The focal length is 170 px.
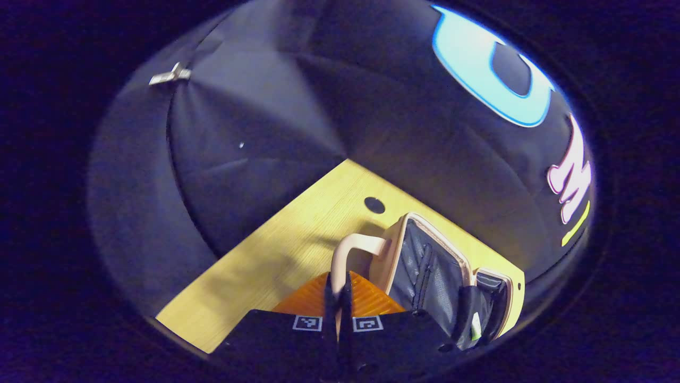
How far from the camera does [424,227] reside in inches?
9.51

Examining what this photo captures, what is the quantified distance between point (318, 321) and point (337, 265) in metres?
0.07

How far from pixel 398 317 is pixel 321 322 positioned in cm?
3.7

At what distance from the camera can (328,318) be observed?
0.07 metres

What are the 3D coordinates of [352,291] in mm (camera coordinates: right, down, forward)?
(9, 75, 98)

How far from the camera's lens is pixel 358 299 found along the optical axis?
0.09m

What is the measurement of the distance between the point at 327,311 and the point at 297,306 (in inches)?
0.72

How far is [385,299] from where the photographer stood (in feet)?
0.28

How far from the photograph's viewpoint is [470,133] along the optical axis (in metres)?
0.21

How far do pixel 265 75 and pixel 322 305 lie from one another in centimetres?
41.3

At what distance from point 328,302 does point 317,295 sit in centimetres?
1.1

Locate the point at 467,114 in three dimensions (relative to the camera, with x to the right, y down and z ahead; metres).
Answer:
(0.215, -0.152, 0.193)

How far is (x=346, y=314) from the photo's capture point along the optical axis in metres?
0.07

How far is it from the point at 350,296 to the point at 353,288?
0.01 meters

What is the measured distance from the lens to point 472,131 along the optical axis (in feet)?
0.69

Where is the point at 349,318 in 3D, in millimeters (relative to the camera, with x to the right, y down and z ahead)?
(5, 75, 67)

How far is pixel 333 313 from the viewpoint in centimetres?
7.3

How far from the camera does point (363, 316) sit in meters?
0.06
